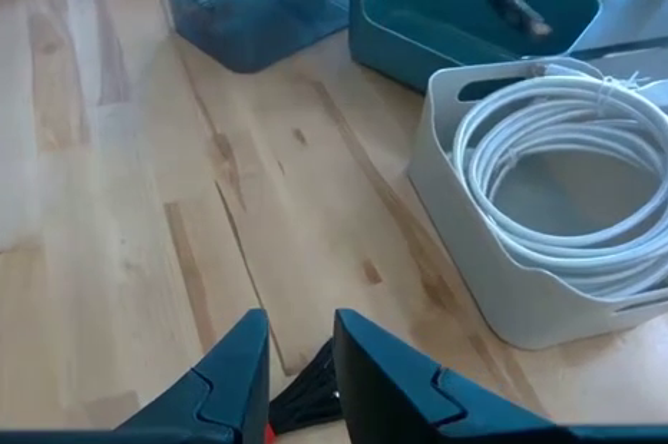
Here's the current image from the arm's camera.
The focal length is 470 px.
Prompt: Which way is the white bin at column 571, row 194 from the fingertips, left or right, and how far?
Response: Right 23.1 cm.

Prompt: how much further forward from fingertips to the white bin
Response: Around 26.8 cm.

